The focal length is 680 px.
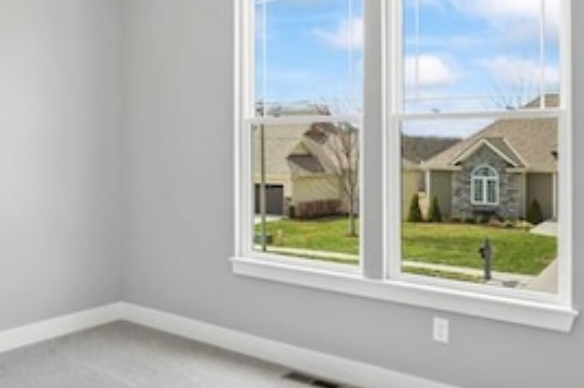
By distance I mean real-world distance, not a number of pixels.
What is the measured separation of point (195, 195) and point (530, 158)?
80.2 inches

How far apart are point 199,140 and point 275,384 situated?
5.22 feet

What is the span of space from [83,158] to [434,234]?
7.72 feet

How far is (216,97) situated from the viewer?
434 cm

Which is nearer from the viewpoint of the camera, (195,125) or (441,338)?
(441,338)

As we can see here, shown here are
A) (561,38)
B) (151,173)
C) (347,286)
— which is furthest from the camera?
(151,173)

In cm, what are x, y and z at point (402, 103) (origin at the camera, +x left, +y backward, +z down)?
(-56, -373, -49)

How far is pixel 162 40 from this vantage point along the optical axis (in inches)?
180

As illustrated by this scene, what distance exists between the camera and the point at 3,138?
4.02 metres

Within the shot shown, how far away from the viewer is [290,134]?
422cm

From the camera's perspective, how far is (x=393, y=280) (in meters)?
3.77

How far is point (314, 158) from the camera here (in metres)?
4.14

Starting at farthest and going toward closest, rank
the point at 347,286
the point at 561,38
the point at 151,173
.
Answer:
the point at 151,173 > the point at 347,286 > the point at 561,38

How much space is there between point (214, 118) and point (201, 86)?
0.24 meters

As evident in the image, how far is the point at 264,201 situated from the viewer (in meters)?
4.34

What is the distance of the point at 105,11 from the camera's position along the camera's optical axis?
466cm

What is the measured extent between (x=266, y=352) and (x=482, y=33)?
2.14 metres

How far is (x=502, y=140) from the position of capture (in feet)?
11.5

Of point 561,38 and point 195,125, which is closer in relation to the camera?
point 561,38

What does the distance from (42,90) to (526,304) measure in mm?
3030

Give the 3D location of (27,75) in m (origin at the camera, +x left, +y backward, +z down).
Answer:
(1.70, -4.14, -0.76)

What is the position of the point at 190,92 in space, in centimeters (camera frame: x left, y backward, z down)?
(68, -444, -67)

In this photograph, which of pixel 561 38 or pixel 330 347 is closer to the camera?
pixel 561 38
